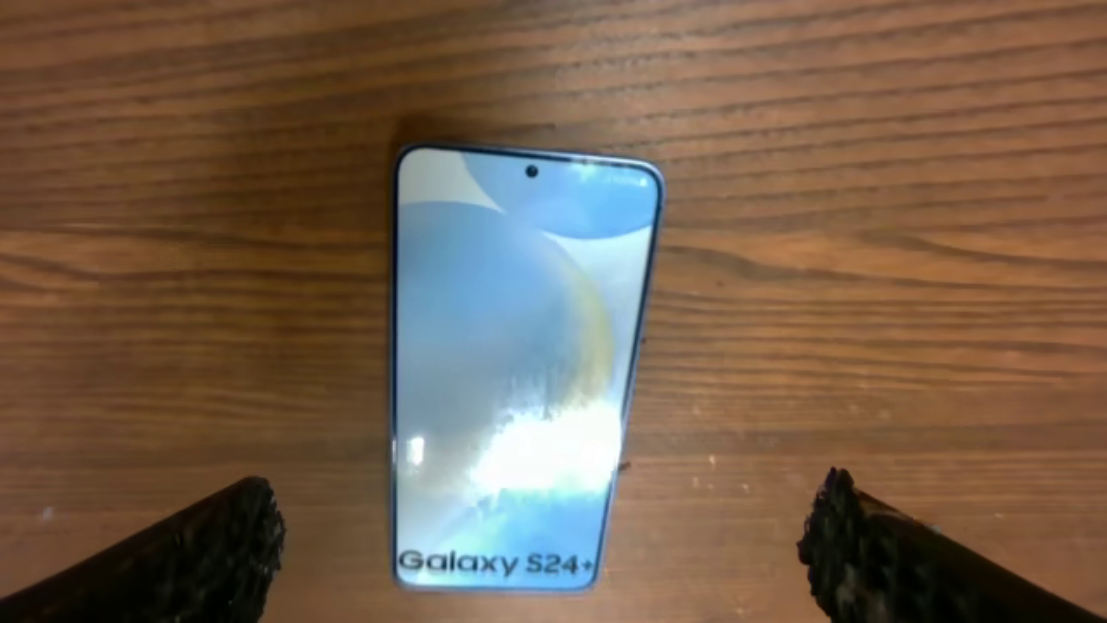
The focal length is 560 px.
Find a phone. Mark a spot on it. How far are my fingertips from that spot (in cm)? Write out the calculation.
Where the fingertips would meet: at (549, 511), depth: about 9.5 cm
Phone: at (524, 225), depth: about 15.4 cm
Ahead = object depth - fingertip depth = 15.4 - 9.5 = 5.9 cm
Right of the fingertips: about -0.7 cm
Down from the fingertips: about -5.7 cm
Straight-line distance = sqrt(ahead^2 + right^2 + down^2) = sqrt(5.9^2 + (-0.7)^2 + (-5.7)^2) = 8.2 cm
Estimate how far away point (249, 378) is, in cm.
17.5
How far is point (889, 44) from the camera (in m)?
0.15
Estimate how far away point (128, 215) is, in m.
0.15
